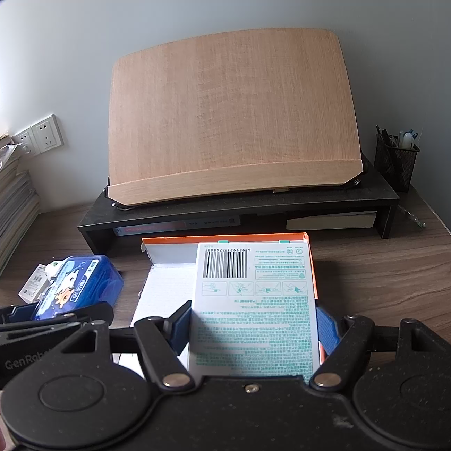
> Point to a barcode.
(226, 263)
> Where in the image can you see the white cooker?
not in the image
